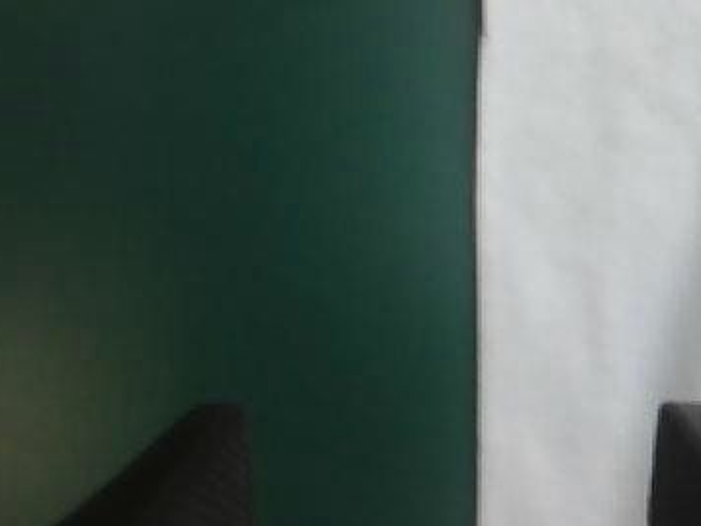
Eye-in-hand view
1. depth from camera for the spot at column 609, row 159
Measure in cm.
Approx. 28.6 cm.
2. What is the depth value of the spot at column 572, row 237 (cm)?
Approx. 28.8 cm.
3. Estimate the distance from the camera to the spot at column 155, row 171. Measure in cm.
Approx. 30.1 cm.
